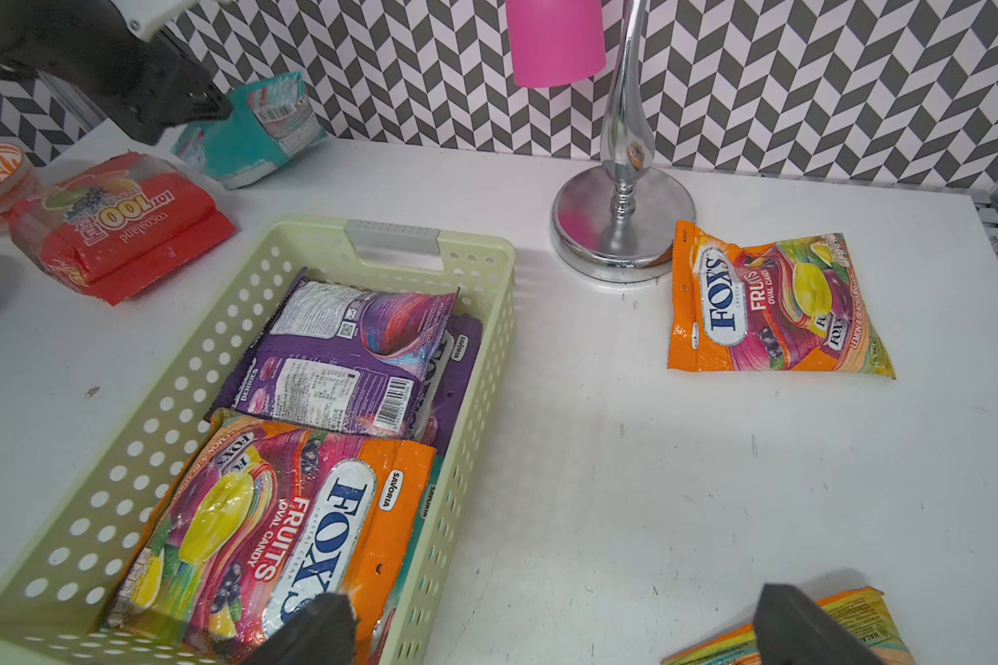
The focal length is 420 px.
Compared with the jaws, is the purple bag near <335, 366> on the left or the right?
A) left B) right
A)
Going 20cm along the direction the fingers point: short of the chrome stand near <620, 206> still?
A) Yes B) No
A)
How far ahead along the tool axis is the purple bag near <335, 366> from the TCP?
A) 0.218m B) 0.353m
A)
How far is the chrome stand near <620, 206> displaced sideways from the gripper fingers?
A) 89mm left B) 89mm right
B)
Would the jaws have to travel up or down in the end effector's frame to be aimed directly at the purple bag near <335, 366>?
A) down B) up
A)
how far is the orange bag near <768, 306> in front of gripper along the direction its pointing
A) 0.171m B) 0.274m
B)
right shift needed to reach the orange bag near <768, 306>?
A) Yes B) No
A)
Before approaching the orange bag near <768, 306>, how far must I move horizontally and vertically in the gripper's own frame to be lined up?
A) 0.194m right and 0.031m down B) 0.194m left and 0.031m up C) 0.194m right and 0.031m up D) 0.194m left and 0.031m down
A)
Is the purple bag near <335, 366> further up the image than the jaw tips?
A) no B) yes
B)
